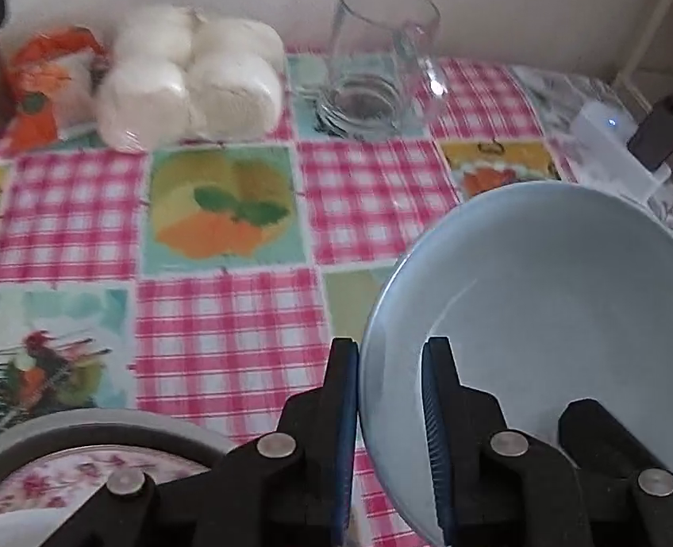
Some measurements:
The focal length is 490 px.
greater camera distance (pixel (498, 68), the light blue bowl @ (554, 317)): pixel (498, 68)
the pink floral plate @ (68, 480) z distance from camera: 20.0 centimetres
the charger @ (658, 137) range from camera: 38.3 centimetres
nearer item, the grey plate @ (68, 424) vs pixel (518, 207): pixel (518, 207)
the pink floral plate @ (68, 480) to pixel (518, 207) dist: 23.5 centimetres
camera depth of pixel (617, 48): 55.4 centimetres
